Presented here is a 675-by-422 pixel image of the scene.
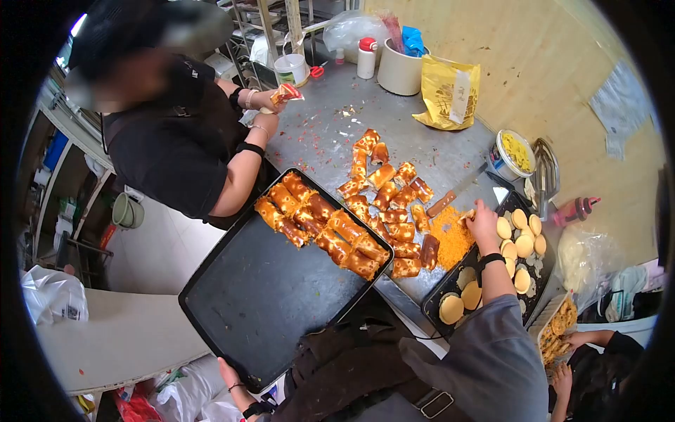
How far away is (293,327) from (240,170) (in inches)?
16.68

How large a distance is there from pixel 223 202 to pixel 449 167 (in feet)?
2.283

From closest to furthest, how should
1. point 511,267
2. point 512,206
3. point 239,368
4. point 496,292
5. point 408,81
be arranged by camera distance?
1. point 496,292
2. point 239,368
3. point 511,267
4. point 512,206
5. point 408,81

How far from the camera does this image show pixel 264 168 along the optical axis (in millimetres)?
632

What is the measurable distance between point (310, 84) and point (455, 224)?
0.782 metres

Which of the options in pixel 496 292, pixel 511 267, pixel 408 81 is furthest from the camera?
pixel 408 81

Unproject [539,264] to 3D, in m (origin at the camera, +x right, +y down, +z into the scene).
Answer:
(0.780, 0.186, 0.577)

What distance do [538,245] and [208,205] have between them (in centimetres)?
106.6

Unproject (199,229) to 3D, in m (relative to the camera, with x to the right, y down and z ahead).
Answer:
(-1.141, 0.099, 1.437)

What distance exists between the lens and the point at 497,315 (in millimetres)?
283

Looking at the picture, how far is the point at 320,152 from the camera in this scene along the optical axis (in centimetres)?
68.5

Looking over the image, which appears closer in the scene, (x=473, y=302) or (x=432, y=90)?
(x=473, y=302)

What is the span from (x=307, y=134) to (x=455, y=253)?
0.610 meters

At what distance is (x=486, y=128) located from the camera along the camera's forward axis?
0.743 metres

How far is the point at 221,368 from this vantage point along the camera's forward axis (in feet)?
1.359

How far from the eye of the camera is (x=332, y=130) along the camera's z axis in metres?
0.712

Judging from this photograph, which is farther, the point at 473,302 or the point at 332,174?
the point at 332,174

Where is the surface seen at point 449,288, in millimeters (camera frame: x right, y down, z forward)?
(306, 205, 549)

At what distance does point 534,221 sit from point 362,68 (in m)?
0.925

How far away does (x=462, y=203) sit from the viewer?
646 millimetres

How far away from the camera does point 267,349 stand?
0.498 meters

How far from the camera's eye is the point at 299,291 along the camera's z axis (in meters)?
0.549
